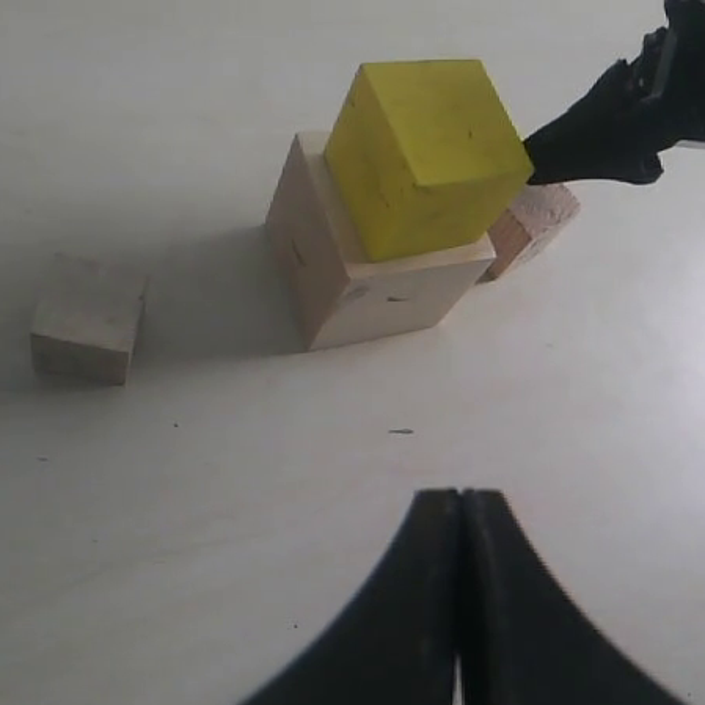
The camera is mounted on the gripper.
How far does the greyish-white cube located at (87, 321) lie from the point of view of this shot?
32.5 centimeters
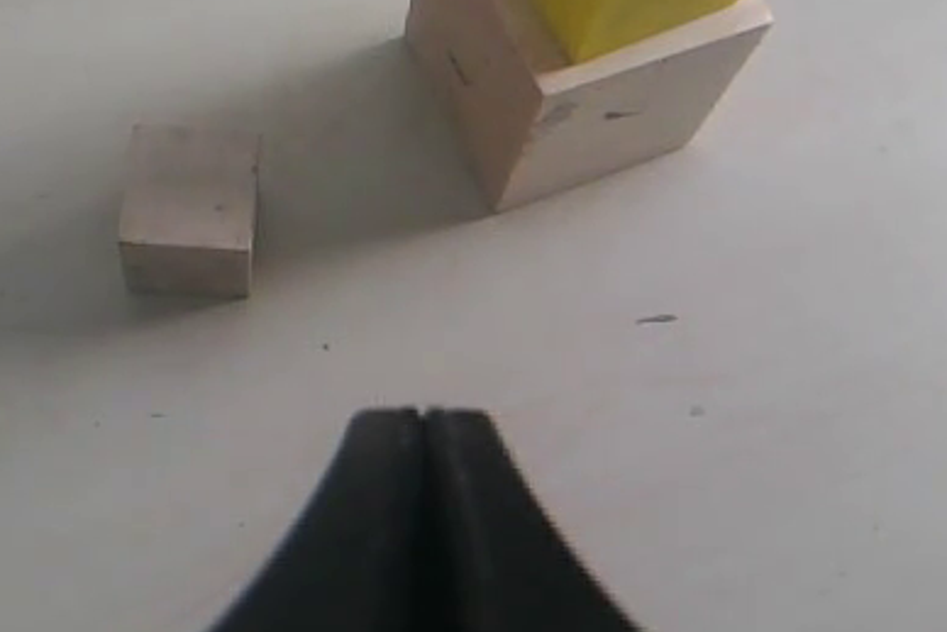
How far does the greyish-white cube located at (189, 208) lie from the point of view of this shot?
35.3 centimeters
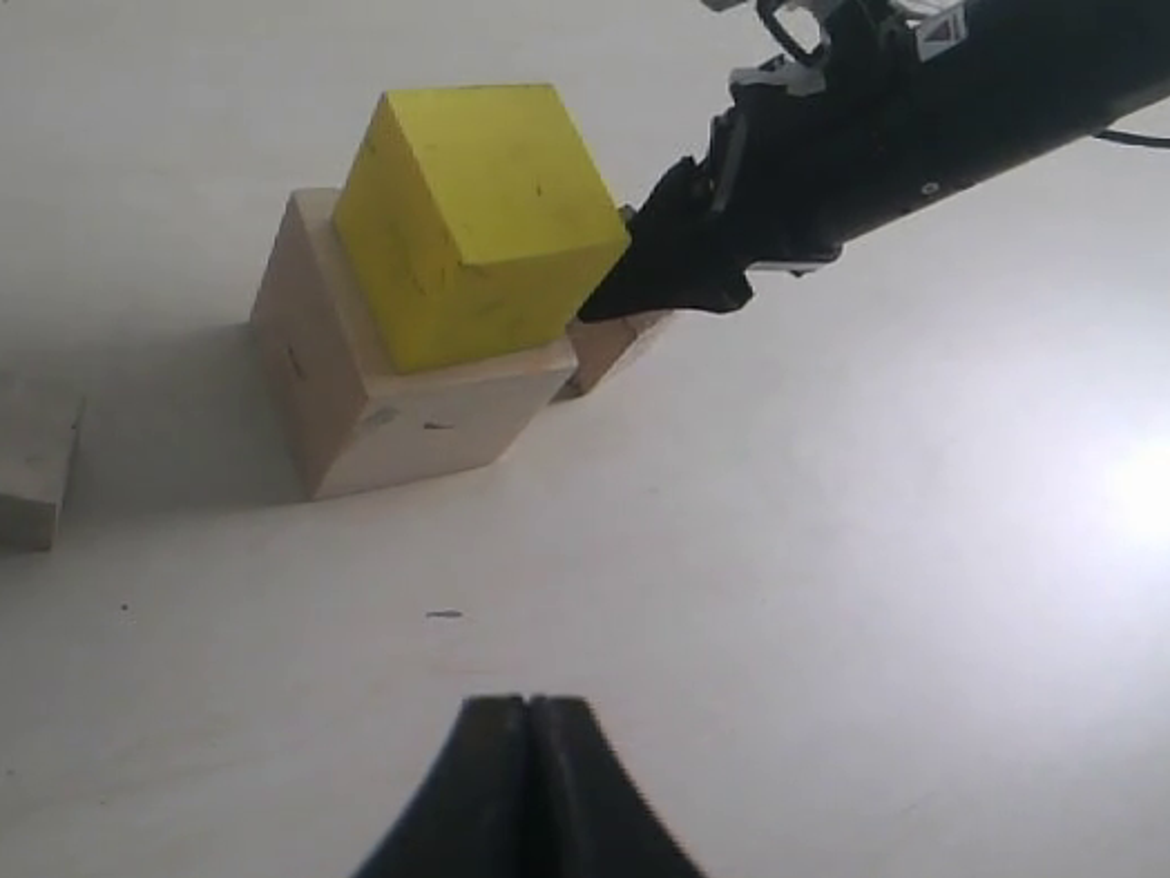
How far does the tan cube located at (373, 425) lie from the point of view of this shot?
35.7 centimeters
